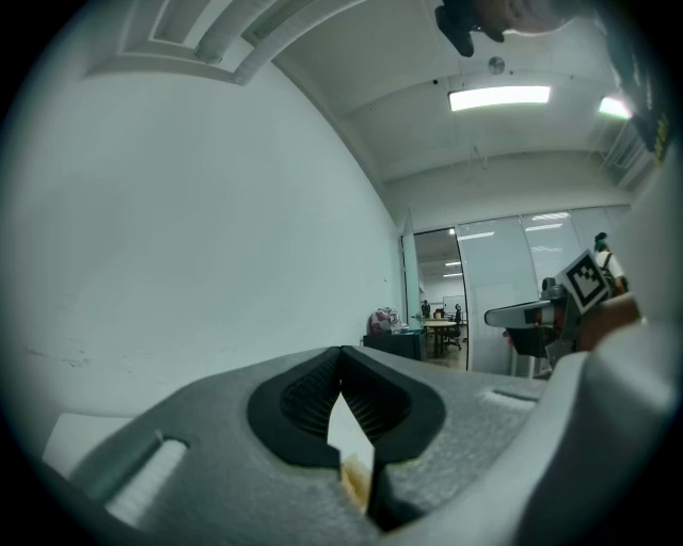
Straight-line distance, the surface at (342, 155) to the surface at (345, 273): 1.05 metres.
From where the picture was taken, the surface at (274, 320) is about 0.56 metres away.
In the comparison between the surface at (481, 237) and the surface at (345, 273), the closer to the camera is the surface at (345, 273).
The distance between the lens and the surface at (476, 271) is 2.06 metres.
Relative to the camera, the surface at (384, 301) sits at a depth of 1.66 metres.
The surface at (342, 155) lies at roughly 1.24 metres from the camera.
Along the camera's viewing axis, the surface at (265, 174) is 0.58 metres out.
